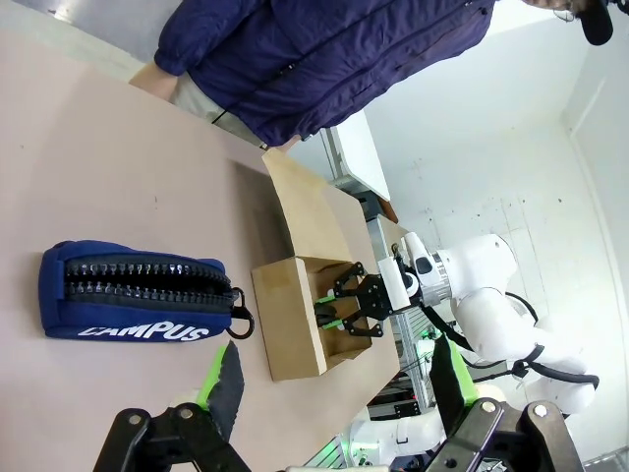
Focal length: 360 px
Q: closest to cam between the box near (290,335) and the surface at (96,401)? Use a full sentence.
A: Between the box near (290,335) and the surface at (96,401), the one more in the foreground is the surface at (96,401).
